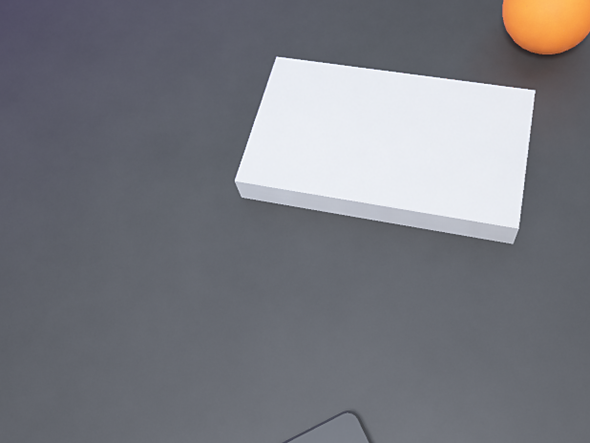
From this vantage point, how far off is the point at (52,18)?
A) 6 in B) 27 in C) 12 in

B)

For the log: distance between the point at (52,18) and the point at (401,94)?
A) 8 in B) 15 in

B)

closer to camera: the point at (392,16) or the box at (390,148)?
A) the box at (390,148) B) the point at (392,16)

A)

